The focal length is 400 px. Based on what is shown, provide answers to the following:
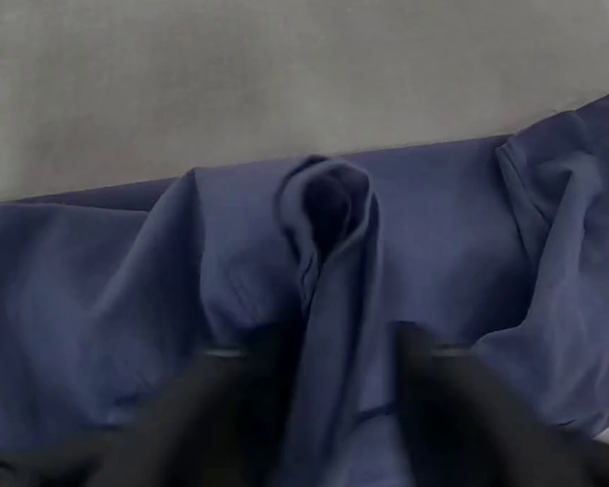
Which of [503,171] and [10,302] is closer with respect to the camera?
[10,302]

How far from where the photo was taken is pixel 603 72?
0.646ft

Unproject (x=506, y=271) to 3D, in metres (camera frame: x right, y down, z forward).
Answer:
(0.087, 0.015, 0.162)

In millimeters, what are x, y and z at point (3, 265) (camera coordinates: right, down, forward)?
(-114, 15, 128)

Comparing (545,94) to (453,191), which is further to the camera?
(545,94)

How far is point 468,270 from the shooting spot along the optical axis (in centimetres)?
16.0

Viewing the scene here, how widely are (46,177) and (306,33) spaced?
0.420 ft

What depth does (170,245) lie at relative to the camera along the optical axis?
135 millimetres

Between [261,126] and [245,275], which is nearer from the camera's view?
[245,275]

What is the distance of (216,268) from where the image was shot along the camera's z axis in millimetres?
131

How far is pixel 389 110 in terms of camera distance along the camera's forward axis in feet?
0.548

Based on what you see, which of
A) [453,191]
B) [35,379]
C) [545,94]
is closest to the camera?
[35,379]

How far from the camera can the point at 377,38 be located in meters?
0.170

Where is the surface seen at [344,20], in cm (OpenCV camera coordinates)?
(1.8, -10.4, 16.8)

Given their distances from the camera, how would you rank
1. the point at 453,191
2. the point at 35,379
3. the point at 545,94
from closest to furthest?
the point at 35,379 < the point at 453,191 < the point at 545,94

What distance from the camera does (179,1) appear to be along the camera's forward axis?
155 mm

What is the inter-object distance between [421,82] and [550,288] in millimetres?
110

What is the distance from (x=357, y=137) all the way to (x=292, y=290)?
0.238 ft

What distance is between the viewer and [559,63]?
0.190 metres

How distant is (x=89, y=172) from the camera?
14.2 centimetres

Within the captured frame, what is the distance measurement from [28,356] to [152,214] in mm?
75

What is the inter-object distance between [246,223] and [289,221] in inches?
0.55

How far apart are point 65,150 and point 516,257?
19.4 centimetres
